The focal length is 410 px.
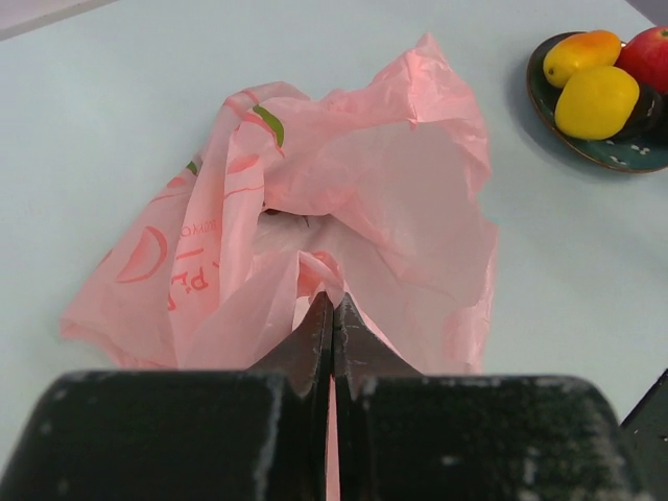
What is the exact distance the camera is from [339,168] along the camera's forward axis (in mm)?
315

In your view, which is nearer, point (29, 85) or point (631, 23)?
point (29, 85)

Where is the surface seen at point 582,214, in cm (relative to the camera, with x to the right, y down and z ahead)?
(28.2, -4.5, 46.5)

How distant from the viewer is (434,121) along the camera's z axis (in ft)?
0.765

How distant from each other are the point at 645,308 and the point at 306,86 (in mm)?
449

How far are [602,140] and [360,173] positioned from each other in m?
0.365

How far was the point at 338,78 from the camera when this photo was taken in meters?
0.488

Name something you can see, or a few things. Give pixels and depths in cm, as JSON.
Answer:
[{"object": "plate", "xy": [626, 154], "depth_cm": 48.6}]

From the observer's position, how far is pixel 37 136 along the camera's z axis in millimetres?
412

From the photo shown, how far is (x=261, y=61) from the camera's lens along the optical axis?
1.588ft

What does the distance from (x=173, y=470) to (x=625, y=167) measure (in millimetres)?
568

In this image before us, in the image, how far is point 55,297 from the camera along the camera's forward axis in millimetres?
358

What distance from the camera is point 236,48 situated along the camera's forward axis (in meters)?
0.487

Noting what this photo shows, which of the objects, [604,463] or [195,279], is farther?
[195,279]

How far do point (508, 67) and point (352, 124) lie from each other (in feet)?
1.243

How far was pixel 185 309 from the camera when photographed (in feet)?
0.983

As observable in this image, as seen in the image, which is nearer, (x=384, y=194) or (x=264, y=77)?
(x=384, y=194)

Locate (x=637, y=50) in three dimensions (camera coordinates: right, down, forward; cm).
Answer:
(35.3, -24.0, 47.7)
